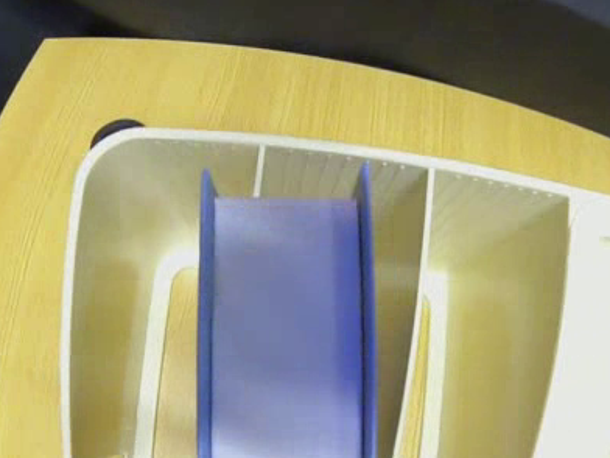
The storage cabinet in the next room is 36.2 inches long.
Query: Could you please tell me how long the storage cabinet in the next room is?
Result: The storage cabinet in the next room is 36.2 inches long.
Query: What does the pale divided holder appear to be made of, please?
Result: Smooth, hard plastic
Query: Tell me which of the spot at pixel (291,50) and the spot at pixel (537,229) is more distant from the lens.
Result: the spot at pixel (291,50)
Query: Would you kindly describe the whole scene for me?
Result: A cream-coloured holder with several upright compartments sits on a surface with a light wood grain. A blue item with raised edges along two sides is in the holder. The background beyond the surface is dark.
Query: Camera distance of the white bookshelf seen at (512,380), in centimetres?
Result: approximately 27.2 cm
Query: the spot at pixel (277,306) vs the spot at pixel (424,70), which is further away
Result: the spot at pixel (424,70)
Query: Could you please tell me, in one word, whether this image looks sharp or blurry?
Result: Blurry
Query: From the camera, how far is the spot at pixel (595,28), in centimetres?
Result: approximately 34.9 cm
